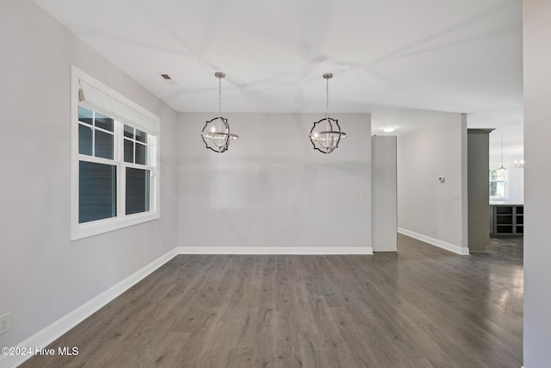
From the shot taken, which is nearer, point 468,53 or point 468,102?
point 468,53

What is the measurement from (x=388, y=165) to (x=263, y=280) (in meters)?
3.52

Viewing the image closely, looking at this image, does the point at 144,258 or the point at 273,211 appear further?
the point at 273,211

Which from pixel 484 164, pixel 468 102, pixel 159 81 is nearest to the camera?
pixel 159 81

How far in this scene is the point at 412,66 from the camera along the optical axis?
3189 millimetres

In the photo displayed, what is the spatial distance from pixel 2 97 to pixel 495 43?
14.1 feet

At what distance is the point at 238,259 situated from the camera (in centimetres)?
478

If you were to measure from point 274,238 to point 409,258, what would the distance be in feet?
8.27

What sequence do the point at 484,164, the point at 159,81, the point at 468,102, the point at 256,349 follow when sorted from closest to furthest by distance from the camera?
the point at 256,349, the point at 159,81, the point at 468,102, the point at 484,164

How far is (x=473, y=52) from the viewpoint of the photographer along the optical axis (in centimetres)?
286

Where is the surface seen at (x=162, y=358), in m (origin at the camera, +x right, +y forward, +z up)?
(-0.86, 2.02, -1.32)

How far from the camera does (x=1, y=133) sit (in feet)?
6.01

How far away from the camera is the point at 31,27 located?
2.07 metres

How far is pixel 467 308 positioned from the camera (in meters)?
2.86

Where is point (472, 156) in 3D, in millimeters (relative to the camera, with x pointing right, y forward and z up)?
(4021, 5438, 563)

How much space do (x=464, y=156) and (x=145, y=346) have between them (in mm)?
5930

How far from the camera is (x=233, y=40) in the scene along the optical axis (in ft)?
8.65

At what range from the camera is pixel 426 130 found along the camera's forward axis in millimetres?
6309

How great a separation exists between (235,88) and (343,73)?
1.55 metres

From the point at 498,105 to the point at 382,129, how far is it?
84.9 inches

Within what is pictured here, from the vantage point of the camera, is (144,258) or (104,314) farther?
(144,258)

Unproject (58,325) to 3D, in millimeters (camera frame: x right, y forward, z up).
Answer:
(-1879, 2299, -1220)

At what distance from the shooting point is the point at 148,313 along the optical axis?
8.95ft
